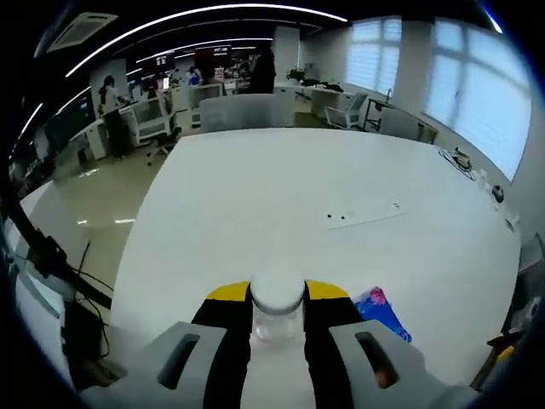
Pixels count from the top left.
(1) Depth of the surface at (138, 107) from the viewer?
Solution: 145.3 cm
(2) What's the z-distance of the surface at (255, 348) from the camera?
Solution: 19.3 cm
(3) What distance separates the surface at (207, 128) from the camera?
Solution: 80.6 cm
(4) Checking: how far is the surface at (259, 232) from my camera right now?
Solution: 35.7 cm
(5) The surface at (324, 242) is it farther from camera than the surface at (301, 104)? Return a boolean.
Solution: False
